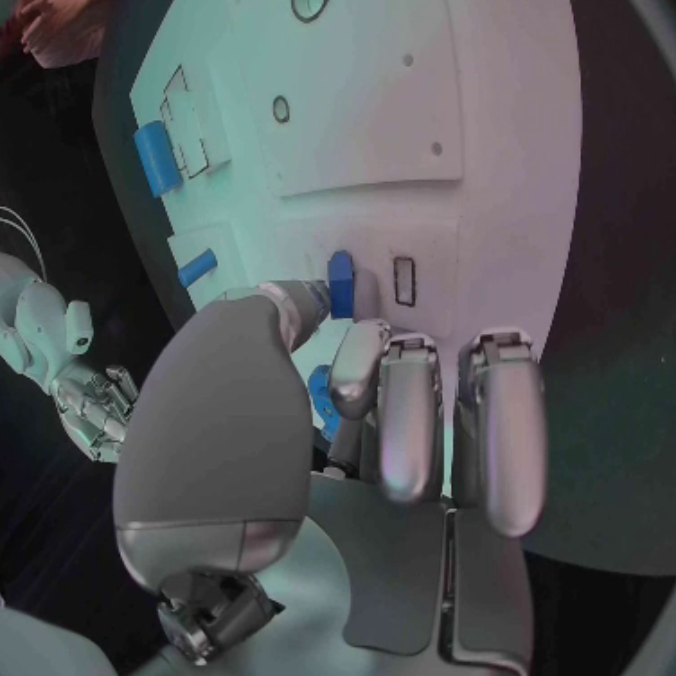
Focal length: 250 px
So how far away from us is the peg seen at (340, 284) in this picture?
Maybe 131 mm.
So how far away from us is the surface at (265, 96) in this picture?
Maybe 107 mm.
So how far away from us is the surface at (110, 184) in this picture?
Maybe 358 mm.
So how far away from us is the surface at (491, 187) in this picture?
Maybe 85 mm.
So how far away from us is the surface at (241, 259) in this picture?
Maybe 207 mm.
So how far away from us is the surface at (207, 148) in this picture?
Maybe 136 mm.
